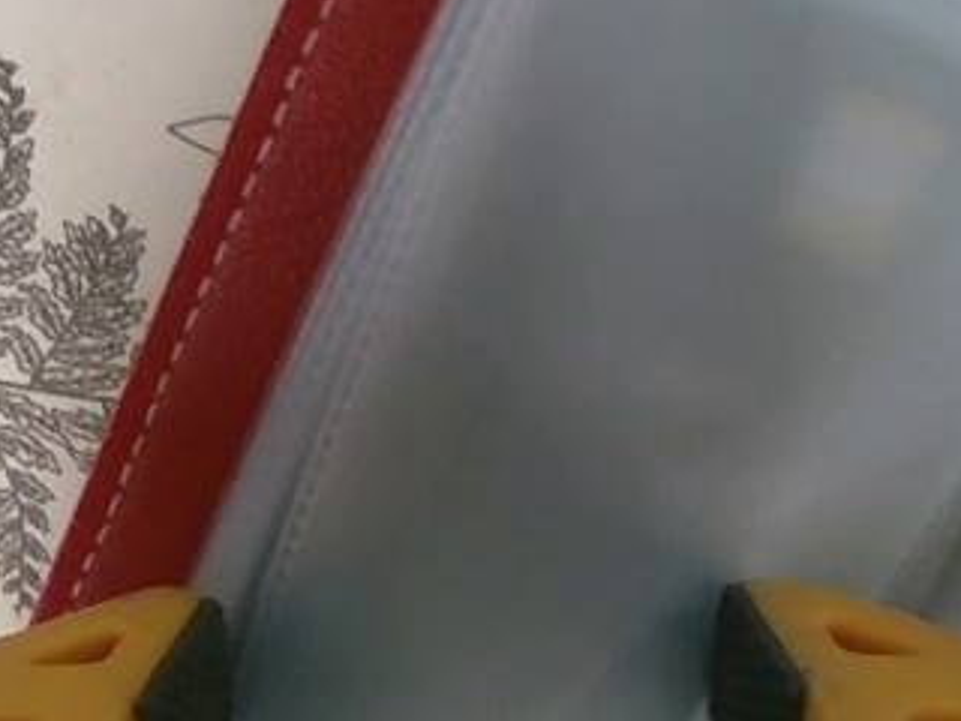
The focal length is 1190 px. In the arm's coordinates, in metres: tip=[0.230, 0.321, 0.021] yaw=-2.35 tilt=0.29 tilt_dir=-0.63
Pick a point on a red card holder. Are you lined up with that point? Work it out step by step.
Red card holder: at (268, 187)
Going straight down, the gripper lands at: (473, 645)
Gap right in the image ≈ -0.015 m
Gap up in the image ≈ 0.038 m
Image right, in the arm's axes = (cos(yaw), sin(yaw)) = (cos(-2.35), sin(-2.35)) = (-0.703, -0.711)
Image up, in the arm's axes = (-sin(yaw), cos(yaw)) = (0.711, -0.703)
Move = gap right × image right + gap up × image up = -0.015 × (-0.703, -0.711) + 0.038 × (0.711, -0.703) = (0.038, -0.016) m
New position = tip + move = (0.230, 0.321) + (0.038, -0.016) = (0.268, 0.305) m
Length of the move = √(0.038² + (-0.016)²) = 0.041 m
Lined up (within 0.02 m)? 0.041 ≥ 0.02, so no
